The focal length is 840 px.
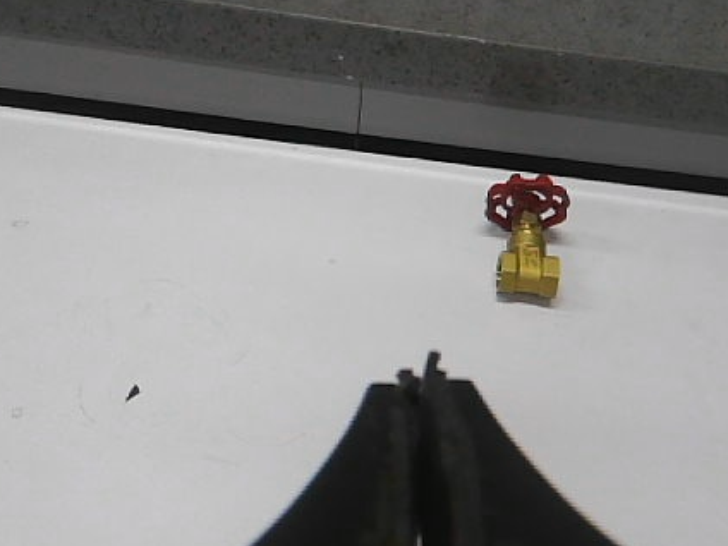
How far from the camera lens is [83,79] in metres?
0.583

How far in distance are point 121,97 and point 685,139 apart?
1.271ft

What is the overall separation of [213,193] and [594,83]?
25.5cm

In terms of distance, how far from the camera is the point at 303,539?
0.259 ft

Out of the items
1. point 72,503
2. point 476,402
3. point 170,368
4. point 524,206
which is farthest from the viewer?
point 524,206

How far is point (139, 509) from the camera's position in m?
0.377

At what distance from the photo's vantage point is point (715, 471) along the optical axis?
1.338 ft

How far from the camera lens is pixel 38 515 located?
1.220 ft

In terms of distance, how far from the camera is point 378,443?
10.2 cm

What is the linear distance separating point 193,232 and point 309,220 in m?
0.071

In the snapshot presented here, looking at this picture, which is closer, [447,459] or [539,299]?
[447,459]

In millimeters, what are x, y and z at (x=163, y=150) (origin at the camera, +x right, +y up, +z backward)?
(-134, 83, -576)

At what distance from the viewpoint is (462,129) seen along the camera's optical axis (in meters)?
0.575

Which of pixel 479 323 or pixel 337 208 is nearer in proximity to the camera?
pixel 479 323

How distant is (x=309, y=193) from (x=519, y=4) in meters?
0.193

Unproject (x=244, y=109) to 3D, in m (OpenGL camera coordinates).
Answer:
(-0.082, 0.114, -0.586)

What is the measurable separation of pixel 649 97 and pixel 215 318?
12.09 inches

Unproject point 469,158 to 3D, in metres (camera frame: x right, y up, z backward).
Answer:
(0.075, 0.081, -0.592)

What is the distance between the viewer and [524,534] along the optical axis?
3.06 inches

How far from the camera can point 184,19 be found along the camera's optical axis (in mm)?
536

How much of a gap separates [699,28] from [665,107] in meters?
0.069

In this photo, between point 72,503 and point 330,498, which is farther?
point 72,503

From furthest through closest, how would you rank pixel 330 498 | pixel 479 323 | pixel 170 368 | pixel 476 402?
pixel 479 323 > pixel 170 368 > pixel 476 402 > pixel 330 498
